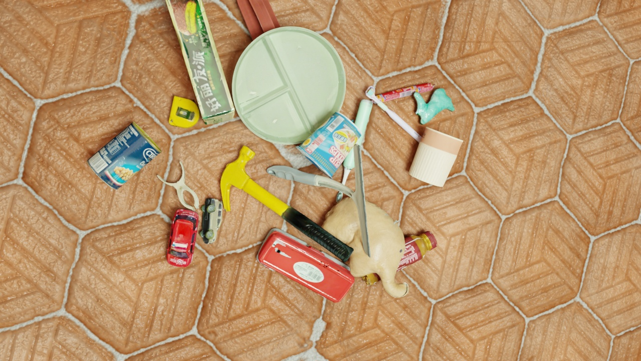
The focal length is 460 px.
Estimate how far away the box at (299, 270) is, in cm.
95.4
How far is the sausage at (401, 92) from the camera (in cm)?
99.2
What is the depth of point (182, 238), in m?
0.861
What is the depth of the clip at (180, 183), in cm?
89.6
